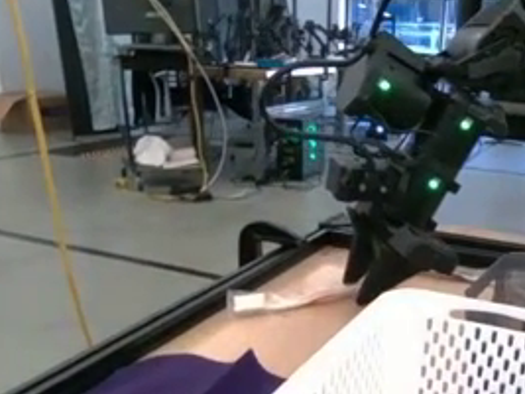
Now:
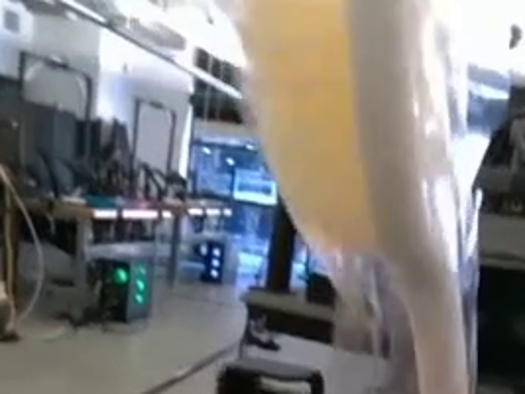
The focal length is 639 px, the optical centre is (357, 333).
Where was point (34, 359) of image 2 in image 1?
[227, 215]
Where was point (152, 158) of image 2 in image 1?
[312, 14]
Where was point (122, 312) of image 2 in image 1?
[298, 170]
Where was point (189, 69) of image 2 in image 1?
out of view
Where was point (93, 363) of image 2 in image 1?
[277, 217]
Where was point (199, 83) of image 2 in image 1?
out of view
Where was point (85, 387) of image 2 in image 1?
hidden
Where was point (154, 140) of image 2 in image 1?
out of view
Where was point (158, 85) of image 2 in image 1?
out of view
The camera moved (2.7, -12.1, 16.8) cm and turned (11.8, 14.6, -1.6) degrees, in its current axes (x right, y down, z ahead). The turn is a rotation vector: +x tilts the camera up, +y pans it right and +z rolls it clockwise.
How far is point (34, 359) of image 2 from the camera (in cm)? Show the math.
In image 1: (227, 215)
Lens distortion: small
Without the rotation = (227, 215) rotated by (-11.8, -14.6, 1.6) degrees = (50, 338)
Disparity in y = 338 - 359 = -21 px
Pixels from centre = 338 - 333 = 5 px
Depth = (focal length * move down - pixels from centre * move ahead) / disparity = (639 * (-12.1) - 5 * 16.8) / (-21) = (-7731.9 - 84) / (-21) = -7815.9 / (-21) = 372.2 cm
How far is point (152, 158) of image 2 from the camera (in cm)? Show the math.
In image 1: (312, 14)
Lens distortion: small
Without the rotation = (312, 14) rotated by (-11.8, -14.6, 1.6) degrees = (159, 151)
Disparity in x = 159 - 152 = 7 px, too small to triangulate
Estimated depth: about 535.6 cm
